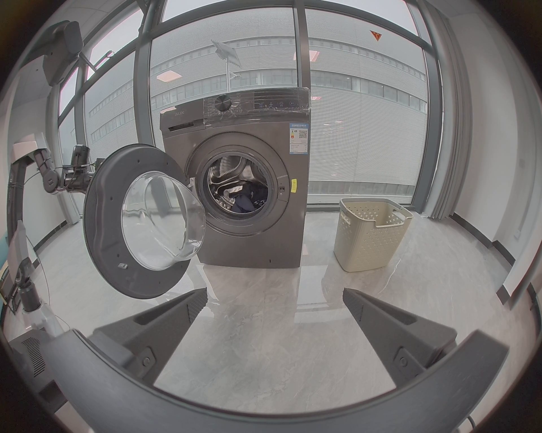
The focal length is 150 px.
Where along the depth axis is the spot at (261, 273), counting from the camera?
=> The camera is 76.9 centimeters from the spot at (261, 273).
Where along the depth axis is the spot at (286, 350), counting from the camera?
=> The camera is 42.4 centimeters from the spot at (286, 350).
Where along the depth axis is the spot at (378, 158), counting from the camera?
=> The camera is 117.3 centimeters from the spot at (378, 158).
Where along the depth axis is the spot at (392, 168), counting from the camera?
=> The camera is 121.0 centimeters from the spot at (392, 168).
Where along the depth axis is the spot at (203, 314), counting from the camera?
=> The camera is 55.2 centimeters from the spot at (203, 314).
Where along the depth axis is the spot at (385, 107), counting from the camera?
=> The camera is 92.5 centimeters from the spot at (385, 107).
